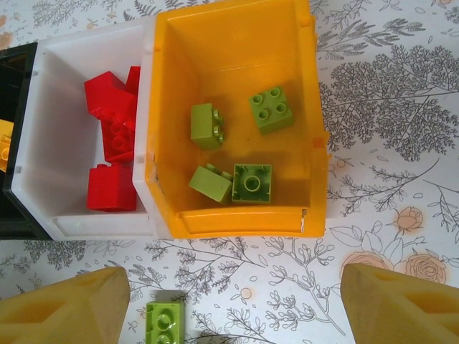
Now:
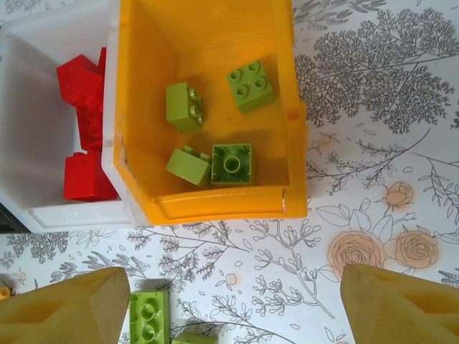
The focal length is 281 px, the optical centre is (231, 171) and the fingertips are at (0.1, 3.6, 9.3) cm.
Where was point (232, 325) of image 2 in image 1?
[245, 339]
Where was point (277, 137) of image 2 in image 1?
[295, 160]
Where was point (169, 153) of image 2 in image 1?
[192, 169]
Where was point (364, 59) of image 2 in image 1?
[378, 89]
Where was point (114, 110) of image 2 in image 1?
[146, 128]
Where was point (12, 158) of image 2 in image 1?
[41, 167]
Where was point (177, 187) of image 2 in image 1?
[197, 202]
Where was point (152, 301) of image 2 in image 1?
[168, 312]
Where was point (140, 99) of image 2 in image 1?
[169, 119]
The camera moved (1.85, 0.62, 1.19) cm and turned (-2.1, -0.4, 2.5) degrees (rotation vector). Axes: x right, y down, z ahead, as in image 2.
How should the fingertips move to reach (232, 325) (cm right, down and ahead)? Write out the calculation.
In image 1: (245, 339)
Lens distortion: small
Without the rotation = (245, 339) rotated by (2.1, 0.4, -2.5) degrees = (254, 325)
Disparity in x = 254 − 232 = 22 px
Pixels from centre = 254 − 231 = 23 px
Depth = (focal length × move right − pixels from centre × move ahead) ÷ disparity = (281 × 1.85 − 23 × 1.19) ÷ 22 = (519.85 − 27.37) ÷ 22 = 492.48 ÷ 22 = 22.4 cm
Right of the camera = (x − centre x) × depth ÷ focal length = (232 − 231) × 22.4 ÷ 281 = 0.1 cm
Down from the camera = (y − centre y) × depth ÷ focal length = (325 − 171) × 22.4 ÷ 281 = 12.3 cm
From the fingertips = (right, down, depth) − fingertips = (0.1, 12.3, 22.4) − (0.1, 3.6, 9.3) = (0.0, 8.7, 13.1) cm
Between the fingers? no
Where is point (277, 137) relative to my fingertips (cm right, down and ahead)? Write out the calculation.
In image 1: (295, 160)
Lens distortion: small
Without the rotation = (295, 160) rotated by (2.1, 0.4, -2.5) degrees = (296, 147)
Disparity in x = 296 − 277 = 19 px
Pixels from centre = 296 − 231 = 65 px
Depth = (focal length × move right − pixels from centre × move ahead) ÷ disparity = (281 × 1.85 − 65 × 1.19) ÷ 19 = (519.85 − 77.35) ÷ 19 = 442.5 ÷ 19 = 23.3 cm
Right of the camera = (x − centre x) × depth ÷ focal length = (277 − 231) × 23.3 ÷ 281 = 3.8 cm
Down from the camera = (y − centre y) × depth ÷ focal length = (137 − 171) × 23.3 ÷ 281 = -2.8 cm
From the fingertips = (right, down, depth) − fingertips = (3.8, -2.8, 23.3) − (0.1, 3.6, 9.3) = (3.7, -6.4, 14.0) cm
Between the fingers? no
